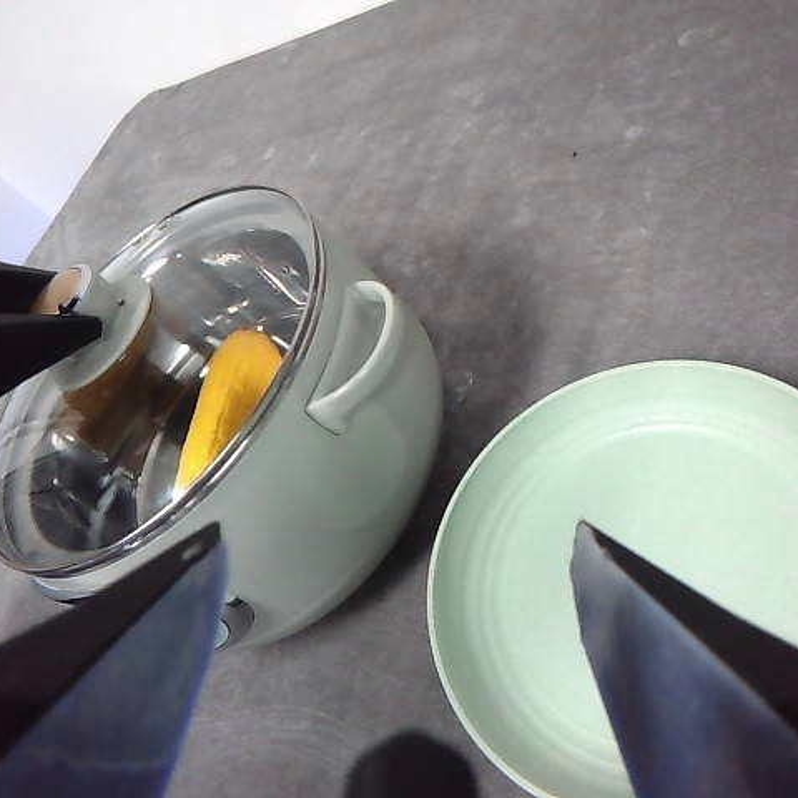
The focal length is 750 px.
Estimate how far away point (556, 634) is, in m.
0.346
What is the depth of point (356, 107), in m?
0.743
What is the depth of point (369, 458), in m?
0.370
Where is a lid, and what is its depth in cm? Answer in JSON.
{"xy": [78, 486], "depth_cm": 46.2}
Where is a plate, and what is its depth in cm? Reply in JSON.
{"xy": [710, 466], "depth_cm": 34.4}
